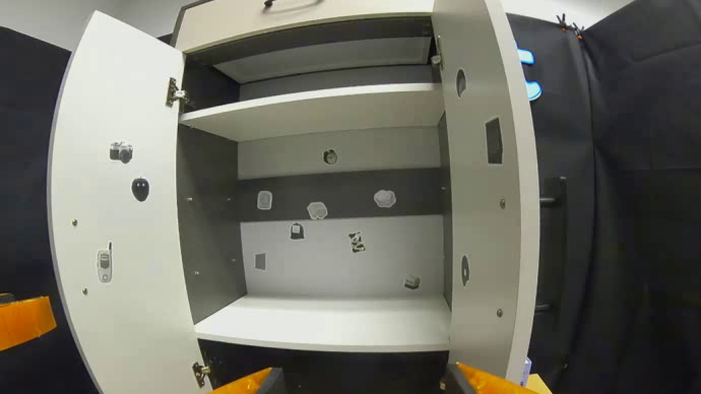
Question: distance from camera to the spot at (126, 149)?
[1] 784mm
[2] 422mm
Answer: 2

Question: Check whether the spot at (207, 357) lies at a greater depth than the spot at (555, 151).
[1] Yes
[2] No
Answer: 2

Question: Say which is nearer to the lens: the spot at (343, 25) or the spot at (575, 291).
[1] the spot at (343, 25)
[2] the spot at (575, 291)
Answer: 1

Question: Give me the depth of the spot at (373, 322).
[1] 252mm
[2] 549mm
[3] 170mm
[4] 372mm
Answer: 2

Question: How far off is the spot at (343, 25) from the spot at (373, 322)?
[1] 1012mm
[2] 621mm
Answer: 2

